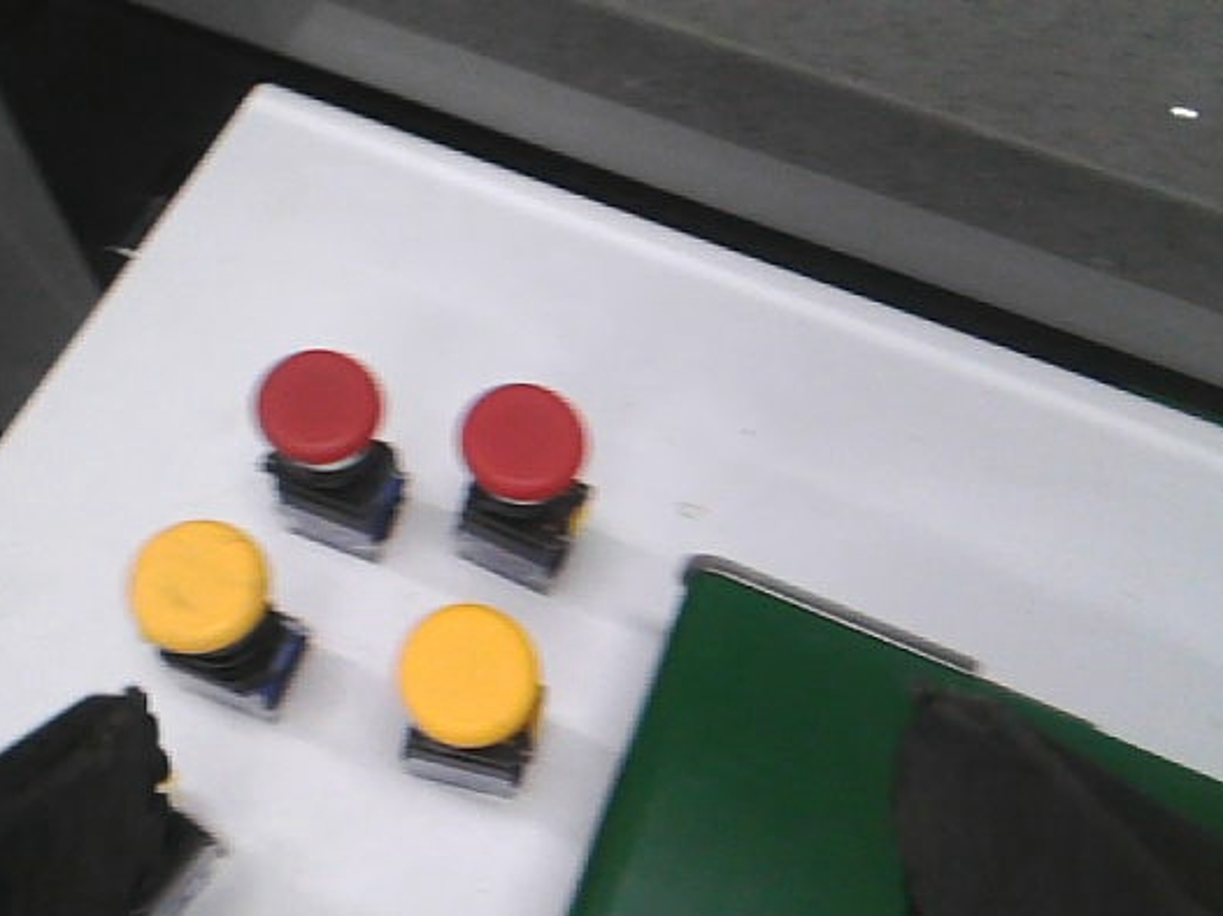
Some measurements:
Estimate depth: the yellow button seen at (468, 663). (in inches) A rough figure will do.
That's 12 inches.
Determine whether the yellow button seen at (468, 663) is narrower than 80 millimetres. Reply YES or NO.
YES
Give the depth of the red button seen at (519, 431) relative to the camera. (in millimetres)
I'd estimate 325 millimetres.
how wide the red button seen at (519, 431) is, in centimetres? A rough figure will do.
About 4 centimetres.
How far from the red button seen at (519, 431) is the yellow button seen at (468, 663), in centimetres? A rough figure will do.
About 7 centimetres apart.
